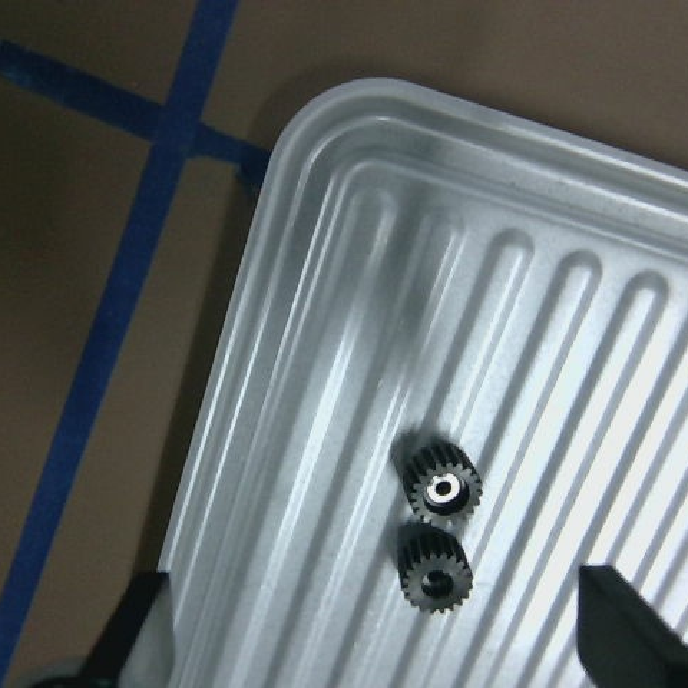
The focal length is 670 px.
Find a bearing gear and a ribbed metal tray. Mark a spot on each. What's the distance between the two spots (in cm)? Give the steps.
Bearing gear: pixel (435, 569), depth ≈ 19.8 cm
Ribbed metal tray: pixel (505, 285), depth ≈ 18.8 cm
Difference across the image ≈ 8.5 cm
Depth difference = 19.8 − 18.8 = 1.0 cm
Total distance = √(difference across the image² + depth difference²) = √(8.5² + 1.0²) = 8.6 cm
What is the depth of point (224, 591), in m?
0.213
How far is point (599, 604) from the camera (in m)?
0.133
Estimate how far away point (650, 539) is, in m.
0.208
